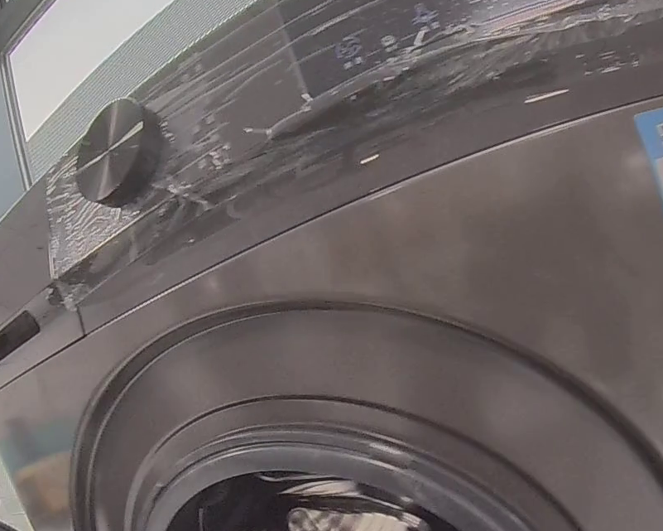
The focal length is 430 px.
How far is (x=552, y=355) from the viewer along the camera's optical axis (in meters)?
0.16

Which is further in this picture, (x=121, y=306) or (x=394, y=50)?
(x=121, y=306)

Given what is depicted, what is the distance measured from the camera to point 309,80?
0.19 metres

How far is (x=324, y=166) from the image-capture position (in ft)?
0.62

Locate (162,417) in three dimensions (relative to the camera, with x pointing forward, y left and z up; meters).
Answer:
(0.241, 0.105, -0.091)

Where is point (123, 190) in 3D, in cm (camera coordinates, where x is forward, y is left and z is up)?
(21.9, 10.9, 4.4)

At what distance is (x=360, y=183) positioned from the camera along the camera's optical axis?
0.19 meters

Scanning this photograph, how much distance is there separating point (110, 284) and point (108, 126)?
0.297 ft

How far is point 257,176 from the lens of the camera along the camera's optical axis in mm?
198

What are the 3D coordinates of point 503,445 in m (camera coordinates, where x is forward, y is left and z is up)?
(0.175, -0.079, -0.077)

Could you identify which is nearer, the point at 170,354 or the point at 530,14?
the point at 530,14

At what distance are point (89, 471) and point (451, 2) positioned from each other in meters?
0.36

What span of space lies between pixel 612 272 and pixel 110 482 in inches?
13.04

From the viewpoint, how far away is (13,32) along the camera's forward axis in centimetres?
127.9

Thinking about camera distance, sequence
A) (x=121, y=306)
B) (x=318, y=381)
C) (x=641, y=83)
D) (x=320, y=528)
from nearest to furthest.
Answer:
(x=641, y=83) → (x=318, y=381) → (x=121, y=306) → (x=320, y=528)

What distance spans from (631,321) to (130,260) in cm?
24.3

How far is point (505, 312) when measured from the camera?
6.64 inches

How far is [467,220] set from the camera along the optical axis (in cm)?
17.3

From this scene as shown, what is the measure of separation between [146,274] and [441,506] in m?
0.20

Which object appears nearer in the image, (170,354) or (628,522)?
(628,522)

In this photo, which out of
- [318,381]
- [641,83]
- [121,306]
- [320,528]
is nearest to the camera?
[641,83]

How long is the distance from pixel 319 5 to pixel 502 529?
259mm

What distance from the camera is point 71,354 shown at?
10.11 inches
